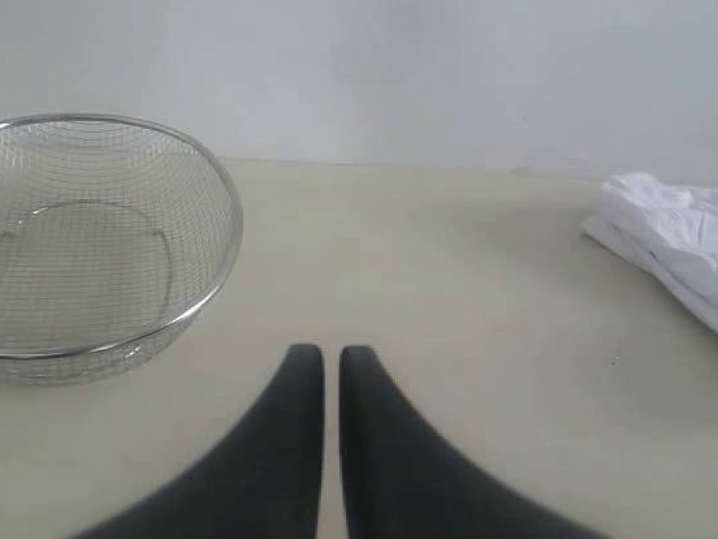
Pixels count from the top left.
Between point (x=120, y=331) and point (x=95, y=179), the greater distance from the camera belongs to point (x=95, y=179).
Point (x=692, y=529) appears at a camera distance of thirty-four centimetres.
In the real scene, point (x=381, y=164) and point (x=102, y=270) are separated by thirty-four centimetres, point to point.
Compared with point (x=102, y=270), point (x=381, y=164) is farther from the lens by twenty-three centimetres.
